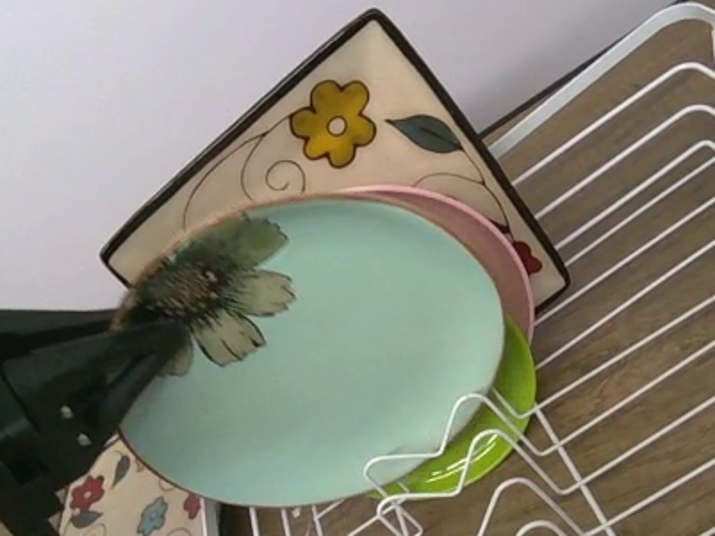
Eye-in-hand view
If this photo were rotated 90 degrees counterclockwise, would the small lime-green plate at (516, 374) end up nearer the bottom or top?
top

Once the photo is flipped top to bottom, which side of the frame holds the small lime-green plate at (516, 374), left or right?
right

